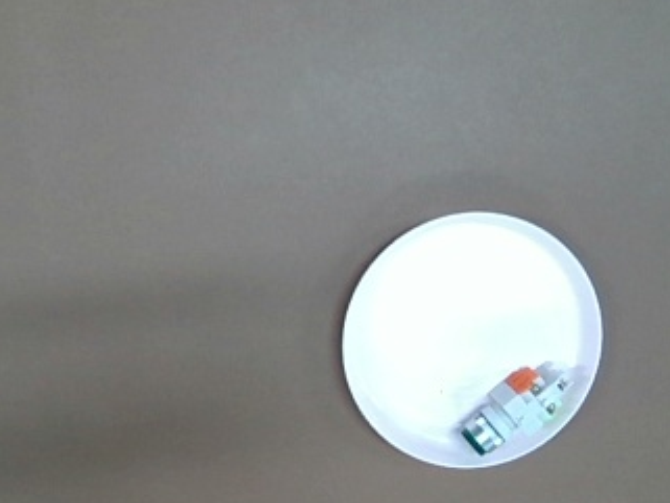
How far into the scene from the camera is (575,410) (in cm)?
58.5

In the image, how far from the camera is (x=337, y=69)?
1.868 ft

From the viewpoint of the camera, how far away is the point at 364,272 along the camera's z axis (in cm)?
58.3

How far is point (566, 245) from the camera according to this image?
23.40 inches

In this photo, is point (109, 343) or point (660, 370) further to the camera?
point (660, 370)

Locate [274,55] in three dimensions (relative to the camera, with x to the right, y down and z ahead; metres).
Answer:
(-0.042, -0.133, 0.565)

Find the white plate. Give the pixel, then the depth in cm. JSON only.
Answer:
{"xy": [431, 316], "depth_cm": 58.4}

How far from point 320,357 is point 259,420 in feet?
0.212

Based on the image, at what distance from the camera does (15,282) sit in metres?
0.561

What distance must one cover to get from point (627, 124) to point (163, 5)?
0.330m

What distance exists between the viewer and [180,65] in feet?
1.836

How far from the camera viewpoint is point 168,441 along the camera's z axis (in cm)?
58.0

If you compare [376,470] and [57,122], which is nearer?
[57,122]

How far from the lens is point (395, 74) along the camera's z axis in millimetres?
573

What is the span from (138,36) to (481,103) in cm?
23.9

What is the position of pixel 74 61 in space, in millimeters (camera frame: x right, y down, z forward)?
(-179, -130, 553)

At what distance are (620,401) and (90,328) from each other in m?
0.393
